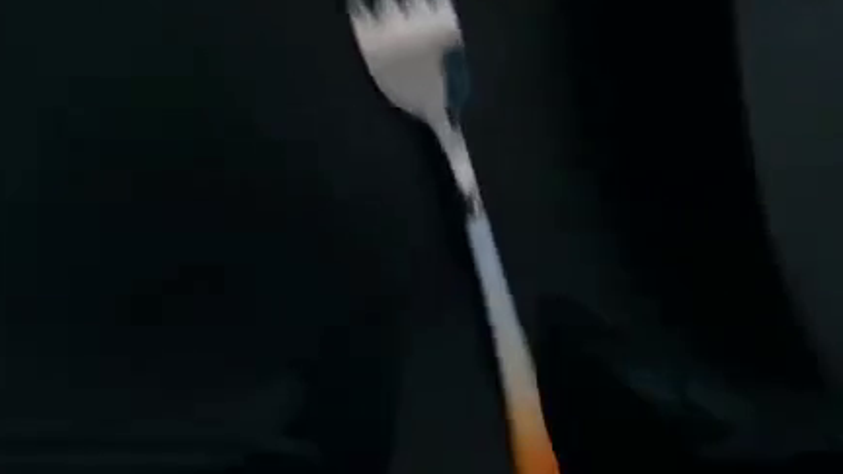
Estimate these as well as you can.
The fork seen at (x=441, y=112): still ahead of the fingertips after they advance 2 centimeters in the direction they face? Yes
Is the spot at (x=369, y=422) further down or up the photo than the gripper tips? Down
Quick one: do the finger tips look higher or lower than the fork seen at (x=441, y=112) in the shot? Lower
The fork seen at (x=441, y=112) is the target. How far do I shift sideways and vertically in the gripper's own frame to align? 0.5 centimeters left; 2.9 centimeters up
